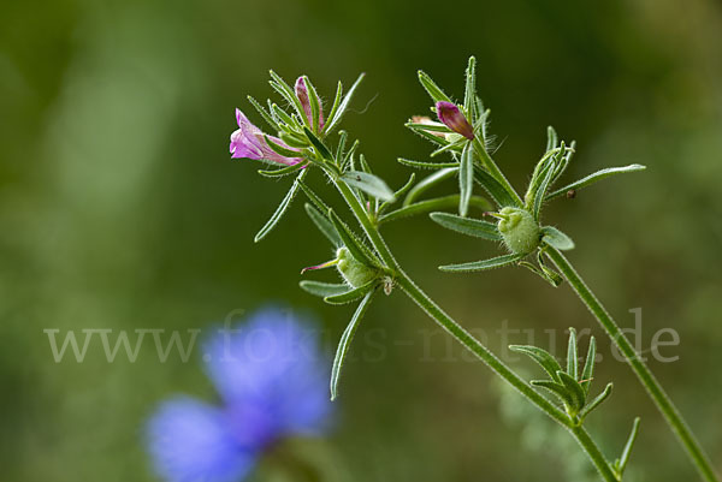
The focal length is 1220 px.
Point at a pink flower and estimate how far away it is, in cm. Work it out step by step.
Location: (256, 143)
Edge pixels: (235, 131), (295, 164)
Apparent span = √((295 - 235)² + (164 - 131)²) = 68 px
Real span ≈ 1.1 cm
Distance = focal length × real span / apparent span = 1220 × 1.1 / 68 = 19.7 cm
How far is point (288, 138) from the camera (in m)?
0.20
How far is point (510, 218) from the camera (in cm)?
19.1
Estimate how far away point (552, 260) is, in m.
0.20
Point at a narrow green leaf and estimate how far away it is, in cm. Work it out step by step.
Location: (432, 207)
Edge pixels: (379, 218), (487, 201)
Apparent span = √((487 - 379)² + (218 - 201)²) = 109 px
Real span ≈ 1.9 cm
Distance = focal length × real span / apparent span = 1220 × 1.9 / 109 = 21.3 cm
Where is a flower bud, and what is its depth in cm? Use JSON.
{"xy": [307, 102], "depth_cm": 20.1}
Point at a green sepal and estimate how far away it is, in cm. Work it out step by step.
Location: (347, 343)
Edge pixels: (331, 399), (372, 290)
Apparent span = √((372 - 331)² + (399 - 290)²) = 116 px
Real span ≈ 1.9 cm
Distance = focal length × real span / apparent span = 1220 × 1.9 / 116 = 20.0 cm
